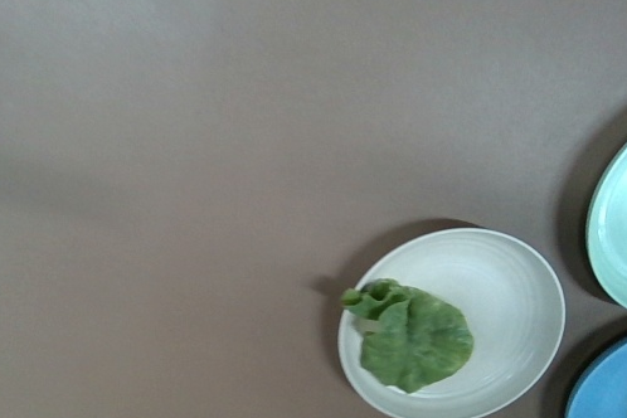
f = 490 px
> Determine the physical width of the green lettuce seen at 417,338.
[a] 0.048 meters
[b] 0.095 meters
b
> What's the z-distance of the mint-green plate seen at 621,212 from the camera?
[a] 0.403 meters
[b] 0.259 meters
a
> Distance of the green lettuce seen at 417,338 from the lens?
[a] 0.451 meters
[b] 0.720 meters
a
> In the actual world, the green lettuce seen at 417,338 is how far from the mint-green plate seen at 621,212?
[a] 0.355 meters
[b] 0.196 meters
b
